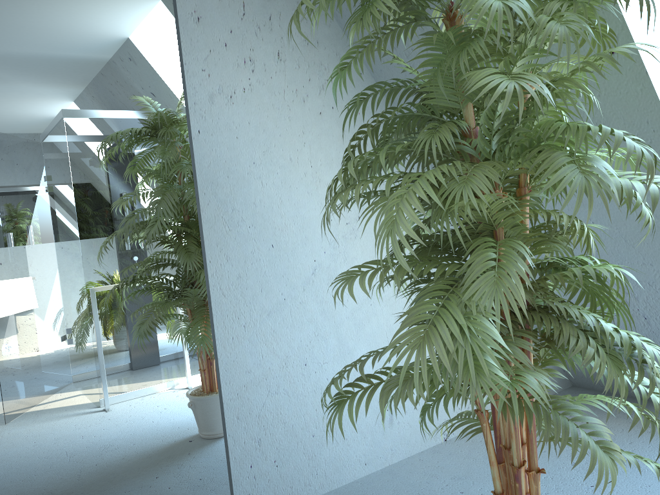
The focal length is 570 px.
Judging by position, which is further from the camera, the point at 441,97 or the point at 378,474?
the point at 378,474

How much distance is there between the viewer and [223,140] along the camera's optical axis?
221cm

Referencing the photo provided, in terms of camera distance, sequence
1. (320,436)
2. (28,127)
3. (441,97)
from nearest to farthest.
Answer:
1. (441,97)
2. (28,127)
3. (320,436)

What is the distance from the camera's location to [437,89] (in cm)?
144

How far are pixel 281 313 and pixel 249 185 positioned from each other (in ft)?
1.75

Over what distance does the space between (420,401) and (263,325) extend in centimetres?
95

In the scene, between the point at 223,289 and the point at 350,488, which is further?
the point at 350,488

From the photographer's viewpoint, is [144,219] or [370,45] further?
[144,219]

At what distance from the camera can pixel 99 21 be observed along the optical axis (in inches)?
77.6

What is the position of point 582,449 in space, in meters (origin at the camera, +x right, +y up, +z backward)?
(0.56, -0.45, -1.26)

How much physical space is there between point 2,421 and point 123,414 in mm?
368

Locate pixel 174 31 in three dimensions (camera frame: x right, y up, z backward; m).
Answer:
(-0.58, 0.80, -2.12)

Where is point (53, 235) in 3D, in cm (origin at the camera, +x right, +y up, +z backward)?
(-91, 4, -188)

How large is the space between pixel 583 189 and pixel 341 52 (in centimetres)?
170

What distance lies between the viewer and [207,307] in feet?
7.14

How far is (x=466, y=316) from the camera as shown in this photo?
3.94ft

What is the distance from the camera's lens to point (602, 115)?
204cm

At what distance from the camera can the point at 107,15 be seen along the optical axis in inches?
78.2

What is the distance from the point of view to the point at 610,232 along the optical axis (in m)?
2.41

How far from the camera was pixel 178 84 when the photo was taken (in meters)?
2.13

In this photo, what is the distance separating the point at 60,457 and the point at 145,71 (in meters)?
1.36

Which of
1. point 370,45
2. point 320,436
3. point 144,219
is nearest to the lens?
point 370,45

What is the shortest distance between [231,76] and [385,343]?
53.2 inches
